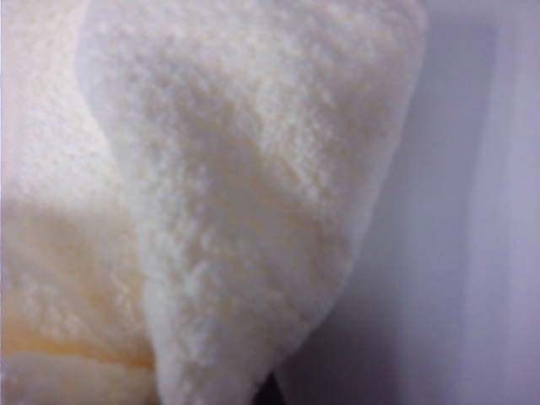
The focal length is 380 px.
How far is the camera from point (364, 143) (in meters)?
0.126

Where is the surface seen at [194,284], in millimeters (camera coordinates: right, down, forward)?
(-21, 22, 99)

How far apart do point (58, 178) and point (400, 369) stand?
0.140 m

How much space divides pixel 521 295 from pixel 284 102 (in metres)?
0.098

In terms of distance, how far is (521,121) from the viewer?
0.140 m

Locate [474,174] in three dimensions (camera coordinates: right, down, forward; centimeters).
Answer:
(7.2, -1.0, 13.9)

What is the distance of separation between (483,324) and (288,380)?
6.8 cm

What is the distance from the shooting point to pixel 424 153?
0.149 m

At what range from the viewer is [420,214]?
0.141 meters

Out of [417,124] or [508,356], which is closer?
[508,356]

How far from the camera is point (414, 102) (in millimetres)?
157

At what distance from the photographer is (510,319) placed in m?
0.120

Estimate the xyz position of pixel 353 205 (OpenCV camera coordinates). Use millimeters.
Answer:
(25, 1, 122)

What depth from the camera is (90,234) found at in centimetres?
13.5

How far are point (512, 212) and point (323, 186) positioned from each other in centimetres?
6.7

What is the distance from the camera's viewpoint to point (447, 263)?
132 millimetres

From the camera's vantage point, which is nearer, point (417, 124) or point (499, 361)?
point (499, 361)

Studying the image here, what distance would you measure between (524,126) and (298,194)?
0.088 m

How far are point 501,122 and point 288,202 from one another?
0.088 metres

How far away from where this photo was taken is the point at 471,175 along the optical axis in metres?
0.140
